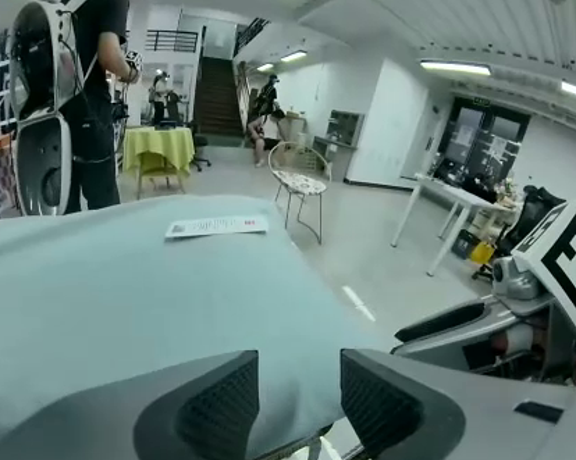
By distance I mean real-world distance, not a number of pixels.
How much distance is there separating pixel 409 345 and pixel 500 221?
10.929 feet

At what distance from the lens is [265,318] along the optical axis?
0.17 meters

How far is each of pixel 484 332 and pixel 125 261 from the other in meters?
0.33

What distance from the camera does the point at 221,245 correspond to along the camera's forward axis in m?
0.23

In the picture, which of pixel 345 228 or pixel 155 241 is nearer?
pixel 155 241

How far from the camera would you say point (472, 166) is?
12.402 feet

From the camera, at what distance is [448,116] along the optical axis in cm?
401.8

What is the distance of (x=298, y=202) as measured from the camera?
8.508 ft

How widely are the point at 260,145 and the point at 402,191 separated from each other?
3.27 m

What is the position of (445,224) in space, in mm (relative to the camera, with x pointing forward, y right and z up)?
(2399, 2122, 109)

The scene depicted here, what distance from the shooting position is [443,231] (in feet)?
8.07

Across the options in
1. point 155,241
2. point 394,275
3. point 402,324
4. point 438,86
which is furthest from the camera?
point 438,86

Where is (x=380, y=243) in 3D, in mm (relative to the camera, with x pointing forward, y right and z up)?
(2015, 942, -134)

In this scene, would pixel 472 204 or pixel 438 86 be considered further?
pixel 438 86

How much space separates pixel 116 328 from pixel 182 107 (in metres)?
5.94

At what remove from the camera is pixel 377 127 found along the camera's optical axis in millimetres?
3489

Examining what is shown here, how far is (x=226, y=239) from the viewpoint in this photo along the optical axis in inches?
9.53
